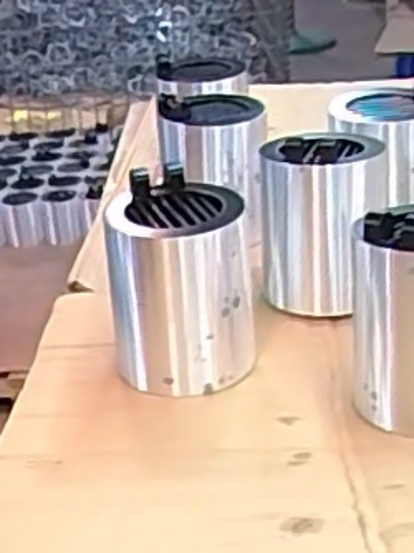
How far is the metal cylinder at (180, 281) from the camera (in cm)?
59.3
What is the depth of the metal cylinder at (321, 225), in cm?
66.5
